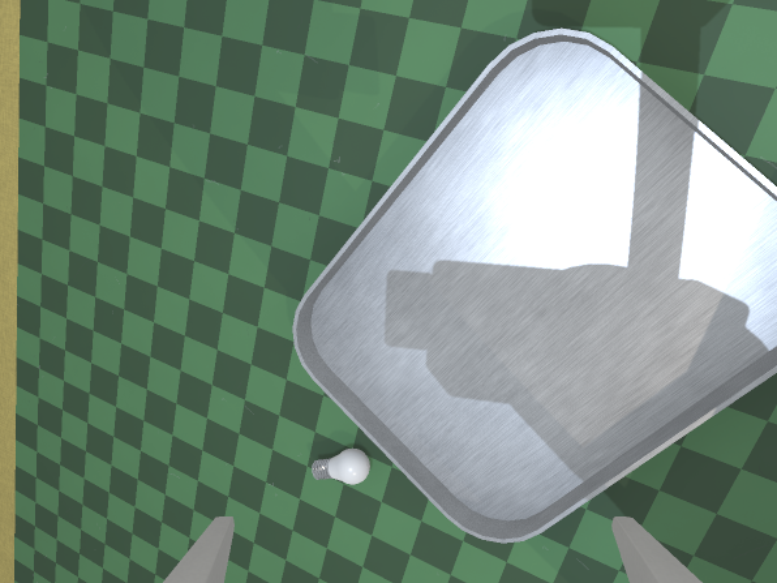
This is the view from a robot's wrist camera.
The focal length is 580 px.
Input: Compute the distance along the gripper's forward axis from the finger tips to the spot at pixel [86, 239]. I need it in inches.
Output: approx. 13 inches
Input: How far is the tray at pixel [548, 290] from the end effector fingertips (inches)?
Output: approx. 9 inches
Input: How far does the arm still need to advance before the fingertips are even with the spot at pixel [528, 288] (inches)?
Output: approx. 8 inches
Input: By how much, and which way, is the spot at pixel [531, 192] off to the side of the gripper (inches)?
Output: right: 3 inches
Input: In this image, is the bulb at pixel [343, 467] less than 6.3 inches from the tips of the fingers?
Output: no
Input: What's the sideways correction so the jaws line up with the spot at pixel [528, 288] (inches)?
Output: right: 3 inches
